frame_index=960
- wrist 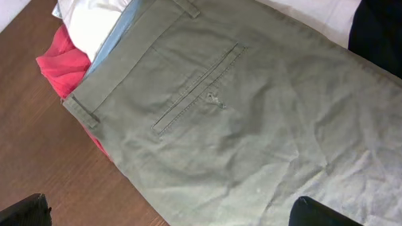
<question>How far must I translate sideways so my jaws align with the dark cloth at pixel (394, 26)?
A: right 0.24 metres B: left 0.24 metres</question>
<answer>A</answer>
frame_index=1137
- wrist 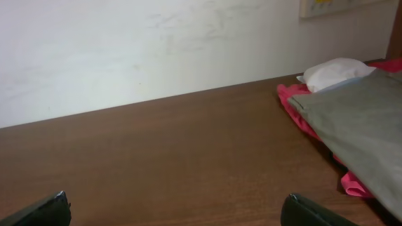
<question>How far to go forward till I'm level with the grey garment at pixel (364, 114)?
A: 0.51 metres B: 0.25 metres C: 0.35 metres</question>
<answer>B</answer>
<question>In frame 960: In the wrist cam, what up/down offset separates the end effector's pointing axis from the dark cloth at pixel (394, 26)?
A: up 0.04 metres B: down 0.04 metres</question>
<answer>A</answer>
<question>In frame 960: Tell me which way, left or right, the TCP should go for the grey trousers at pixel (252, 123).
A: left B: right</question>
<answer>B</answer>
